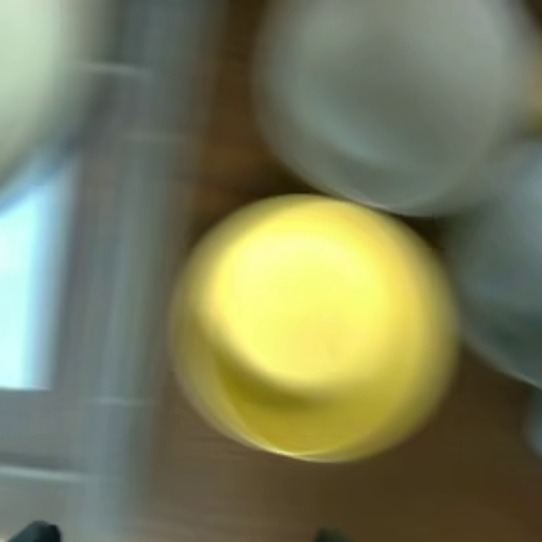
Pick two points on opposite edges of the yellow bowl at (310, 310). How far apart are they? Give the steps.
Physical size ≈ 12.6 cm
Opposite edges: (313, 196), (313, 459)
Size in pixels = 459 − 196 = 263 px
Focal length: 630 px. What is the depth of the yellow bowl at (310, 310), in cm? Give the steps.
Distance from the camera = focal length × physical size / size in pixels = 630 × 12.6 / 263 = 30.2 cm
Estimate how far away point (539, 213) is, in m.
0.32
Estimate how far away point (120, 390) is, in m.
0.33
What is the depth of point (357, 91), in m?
0.33
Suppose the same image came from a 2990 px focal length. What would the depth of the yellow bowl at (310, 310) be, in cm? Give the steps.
Distance from the camera = focal length × physical size / size in pixels = 2990 × 12.6 / 263 = 143.2 cm
